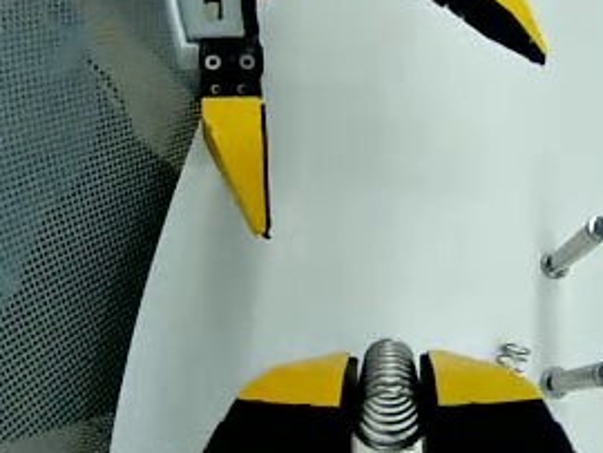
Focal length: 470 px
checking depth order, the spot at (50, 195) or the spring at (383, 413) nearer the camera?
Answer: the spring at (383, 413)
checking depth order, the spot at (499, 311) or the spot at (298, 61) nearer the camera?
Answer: the spot at (499, 311)
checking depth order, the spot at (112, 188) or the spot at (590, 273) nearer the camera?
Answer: the spot at (590, 273)
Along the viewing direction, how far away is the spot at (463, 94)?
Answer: 28.9 centimetres
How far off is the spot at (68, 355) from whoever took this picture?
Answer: 25.7 centimetres
